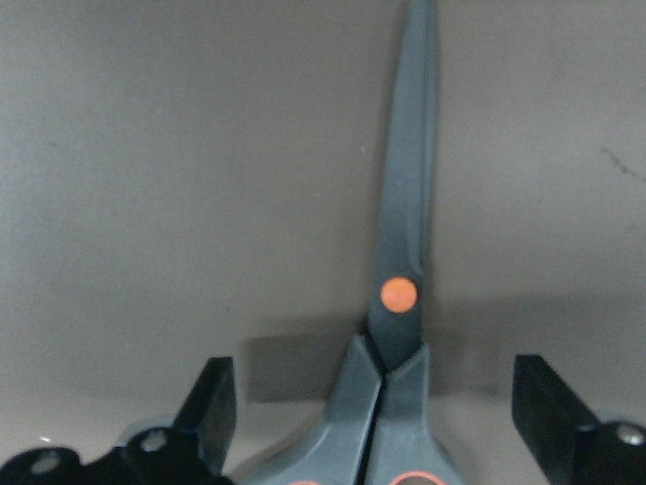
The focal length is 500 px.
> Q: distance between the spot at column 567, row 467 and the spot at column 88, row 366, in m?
0.133 metres
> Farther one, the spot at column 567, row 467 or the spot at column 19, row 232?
the spot at column 19, row 232
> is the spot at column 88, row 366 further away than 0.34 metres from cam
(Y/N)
N
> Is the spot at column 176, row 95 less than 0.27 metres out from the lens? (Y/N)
Y
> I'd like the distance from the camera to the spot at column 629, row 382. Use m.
0.151 metres
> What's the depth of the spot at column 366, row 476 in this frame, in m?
0.149 metres
